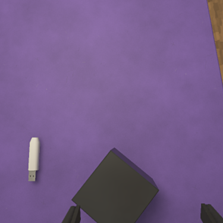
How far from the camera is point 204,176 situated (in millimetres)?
246

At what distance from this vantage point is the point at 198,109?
256 mm

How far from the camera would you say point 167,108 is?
260 mm

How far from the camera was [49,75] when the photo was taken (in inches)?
10.92

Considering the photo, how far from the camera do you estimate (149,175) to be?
0.252m

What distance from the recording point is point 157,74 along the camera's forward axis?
10.47 inches

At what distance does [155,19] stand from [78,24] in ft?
0.344

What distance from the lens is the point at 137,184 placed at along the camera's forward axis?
0.195m

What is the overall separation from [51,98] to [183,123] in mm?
170

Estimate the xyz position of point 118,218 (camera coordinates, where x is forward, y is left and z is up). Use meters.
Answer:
(0.193, -0.006, -0.097)

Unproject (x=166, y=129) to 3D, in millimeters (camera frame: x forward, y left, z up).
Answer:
(256, -68, -23)

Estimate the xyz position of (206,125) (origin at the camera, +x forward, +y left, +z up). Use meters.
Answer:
(0.253, -0.116, -0.017)

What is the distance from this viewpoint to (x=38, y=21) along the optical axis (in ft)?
0.946

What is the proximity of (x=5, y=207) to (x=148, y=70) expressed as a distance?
24.2cm

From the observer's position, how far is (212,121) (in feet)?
0.830
